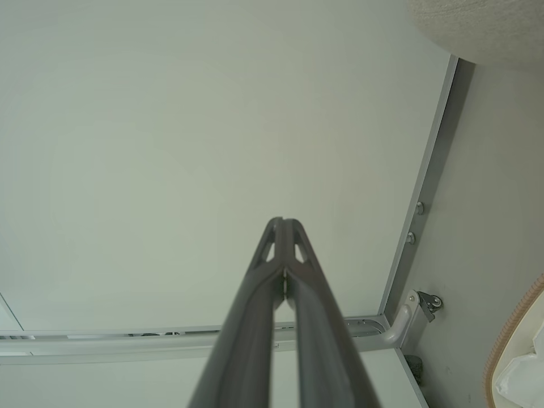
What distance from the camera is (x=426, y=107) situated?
0.612 m

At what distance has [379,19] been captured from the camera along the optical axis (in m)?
0.526

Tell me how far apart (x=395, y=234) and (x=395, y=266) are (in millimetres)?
120

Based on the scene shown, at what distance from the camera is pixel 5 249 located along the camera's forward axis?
687 millimetres

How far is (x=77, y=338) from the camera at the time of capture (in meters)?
0.821

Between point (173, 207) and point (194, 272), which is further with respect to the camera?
point (194, 272)

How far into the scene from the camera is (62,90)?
54.1 cm

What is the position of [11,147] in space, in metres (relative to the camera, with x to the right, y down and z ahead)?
(-0.555, -0.120, 0.576)

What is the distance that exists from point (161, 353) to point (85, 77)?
0.698m

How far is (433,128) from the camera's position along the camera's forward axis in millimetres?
635

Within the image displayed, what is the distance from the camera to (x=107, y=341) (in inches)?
30.59

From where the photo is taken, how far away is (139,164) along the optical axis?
0.627 metres

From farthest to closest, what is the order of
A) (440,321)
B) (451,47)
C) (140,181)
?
(440,321), (140,181), (451,47)

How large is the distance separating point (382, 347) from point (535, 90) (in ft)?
2.324

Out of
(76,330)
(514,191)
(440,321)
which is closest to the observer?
(514,191)

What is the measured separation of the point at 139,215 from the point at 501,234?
2.613 feet

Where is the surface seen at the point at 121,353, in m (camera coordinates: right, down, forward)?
(-0.409, 0.408, 0.747)

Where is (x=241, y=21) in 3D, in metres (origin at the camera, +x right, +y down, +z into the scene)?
(-0.058, -0.346, 0.521)

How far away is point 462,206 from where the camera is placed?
2.117 feet

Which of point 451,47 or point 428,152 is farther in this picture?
point 428,152

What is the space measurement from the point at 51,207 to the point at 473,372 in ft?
3.443

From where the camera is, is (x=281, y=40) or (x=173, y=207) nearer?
(x=281, y=40)

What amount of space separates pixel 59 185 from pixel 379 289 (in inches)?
36.11
